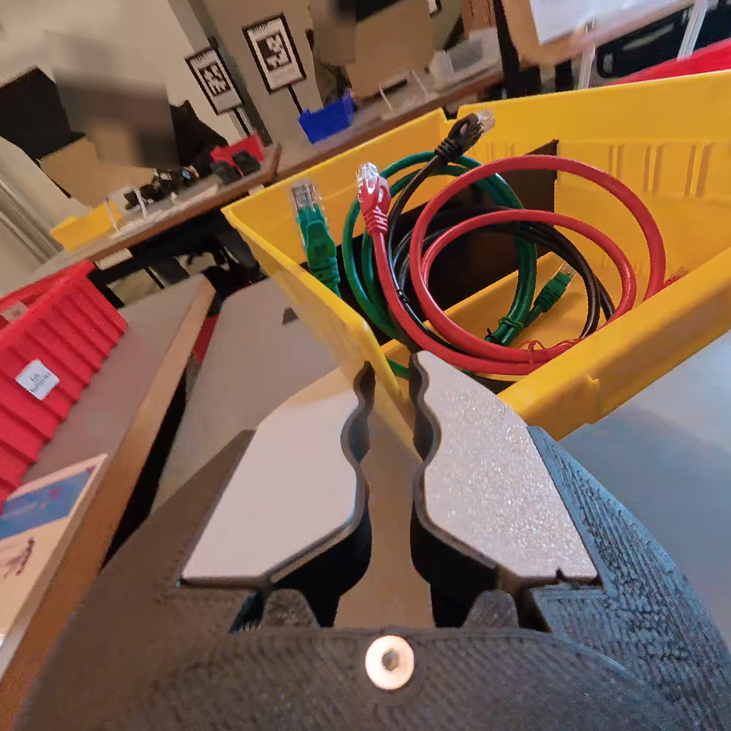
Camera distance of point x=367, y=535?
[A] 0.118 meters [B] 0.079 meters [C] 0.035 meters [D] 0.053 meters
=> [B]
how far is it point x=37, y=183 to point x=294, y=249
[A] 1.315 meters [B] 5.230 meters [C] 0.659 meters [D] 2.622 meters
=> [B]
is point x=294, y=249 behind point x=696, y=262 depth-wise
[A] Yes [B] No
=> [A]
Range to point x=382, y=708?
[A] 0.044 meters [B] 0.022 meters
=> [A]
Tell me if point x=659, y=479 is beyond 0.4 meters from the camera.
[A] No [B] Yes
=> [A]
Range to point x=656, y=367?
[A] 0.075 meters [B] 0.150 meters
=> [B]
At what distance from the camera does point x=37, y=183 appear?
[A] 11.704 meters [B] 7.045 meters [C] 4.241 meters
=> [C]
